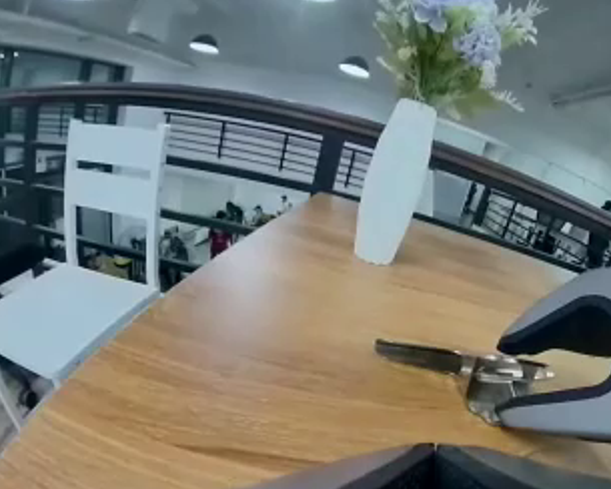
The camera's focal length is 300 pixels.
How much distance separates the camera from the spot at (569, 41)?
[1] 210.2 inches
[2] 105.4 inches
[2]
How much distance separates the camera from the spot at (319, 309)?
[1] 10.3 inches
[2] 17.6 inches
[1]
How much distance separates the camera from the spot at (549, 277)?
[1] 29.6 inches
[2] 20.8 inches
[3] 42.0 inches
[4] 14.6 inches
[2]
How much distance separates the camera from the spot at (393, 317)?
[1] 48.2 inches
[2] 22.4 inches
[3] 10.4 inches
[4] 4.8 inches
[3]
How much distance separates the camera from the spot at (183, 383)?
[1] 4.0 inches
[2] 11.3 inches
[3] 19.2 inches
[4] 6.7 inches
[4]
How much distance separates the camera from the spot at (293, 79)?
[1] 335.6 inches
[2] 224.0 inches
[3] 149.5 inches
[2]
